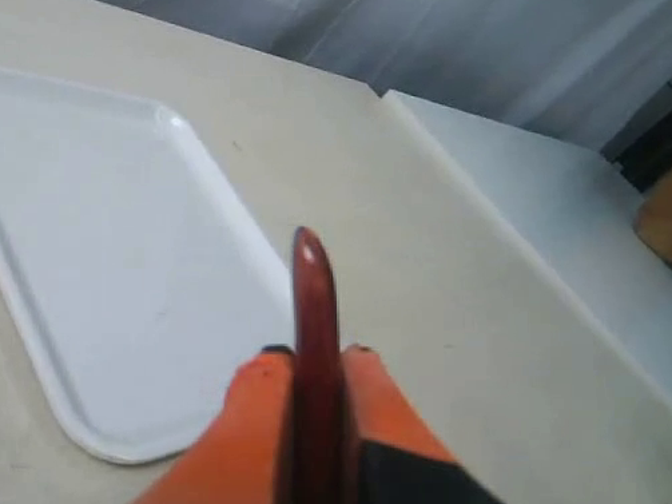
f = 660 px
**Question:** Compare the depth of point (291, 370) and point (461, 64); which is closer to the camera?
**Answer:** point (291, 370)

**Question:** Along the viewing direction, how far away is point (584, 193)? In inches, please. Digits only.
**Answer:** 53.5

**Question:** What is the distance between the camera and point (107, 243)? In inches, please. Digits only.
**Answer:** 13.9

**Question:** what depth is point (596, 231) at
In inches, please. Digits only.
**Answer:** 46.2

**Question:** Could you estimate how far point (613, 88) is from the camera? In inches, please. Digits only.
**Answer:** 69.9

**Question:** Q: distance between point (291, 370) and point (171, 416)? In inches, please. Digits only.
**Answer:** 8.6

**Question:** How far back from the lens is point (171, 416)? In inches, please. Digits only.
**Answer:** 12.0

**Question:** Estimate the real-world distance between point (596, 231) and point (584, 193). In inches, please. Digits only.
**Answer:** 8.3

